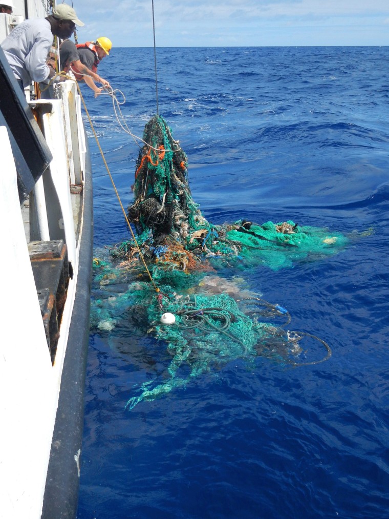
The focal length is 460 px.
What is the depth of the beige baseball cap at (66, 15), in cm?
478.9
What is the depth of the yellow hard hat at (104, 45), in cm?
775.4
